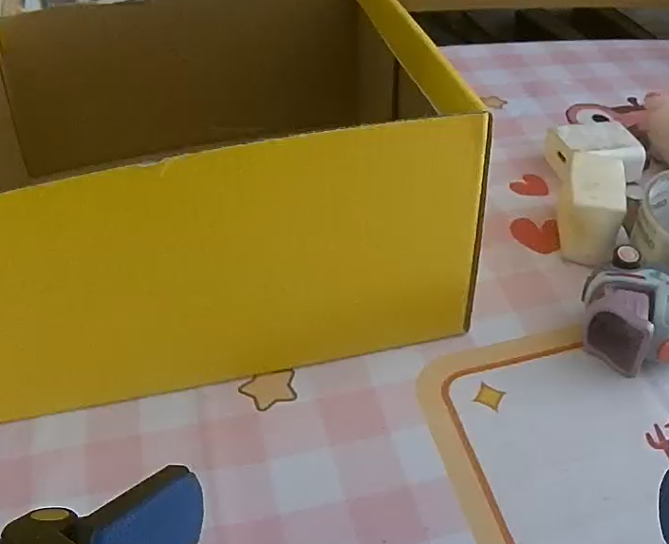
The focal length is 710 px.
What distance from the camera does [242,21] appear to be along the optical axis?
1.357 ft

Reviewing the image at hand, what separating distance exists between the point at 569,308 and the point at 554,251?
4.4cm

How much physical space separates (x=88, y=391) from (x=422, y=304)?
0.504ft

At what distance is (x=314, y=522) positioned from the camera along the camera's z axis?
259 millimetres

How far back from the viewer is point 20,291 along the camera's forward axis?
25.9cm

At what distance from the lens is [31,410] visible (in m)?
0.299

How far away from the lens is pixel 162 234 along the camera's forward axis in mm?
257

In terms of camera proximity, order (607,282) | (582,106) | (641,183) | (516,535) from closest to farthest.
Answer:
(516,535) → (607,282) → (641,183) → (582,106)

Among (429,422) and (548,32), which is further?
(548,32)

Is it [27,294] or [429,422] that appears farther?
[429,422]

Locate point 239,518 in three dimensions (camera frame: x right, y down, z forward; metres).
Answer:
(-0.039, 0.094, 0.262)

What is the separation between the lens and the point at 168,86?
0.431m

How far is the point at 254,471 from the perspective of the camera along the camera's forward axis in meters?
0.278

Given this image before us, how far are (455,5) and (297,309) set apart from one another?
1.296 ft

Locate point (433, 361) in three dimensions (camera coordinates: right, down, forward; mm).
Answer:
(44, 40, 317)

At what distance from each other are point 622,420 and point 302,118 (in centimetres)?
28.3

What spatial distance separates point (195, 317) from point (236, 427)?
5.0cm

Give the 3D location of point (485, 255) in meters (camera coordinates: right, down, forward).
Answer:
(0.080, -0.009, 0.371)

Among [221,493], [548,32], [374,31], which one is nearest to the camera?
[221,493]

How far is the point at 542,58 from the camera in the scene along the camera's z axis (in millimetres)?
558

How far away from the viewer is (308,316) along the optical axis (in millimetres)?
299

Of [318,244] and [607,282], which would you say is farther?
[607,282]

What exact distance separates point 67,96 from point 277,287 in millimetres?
232
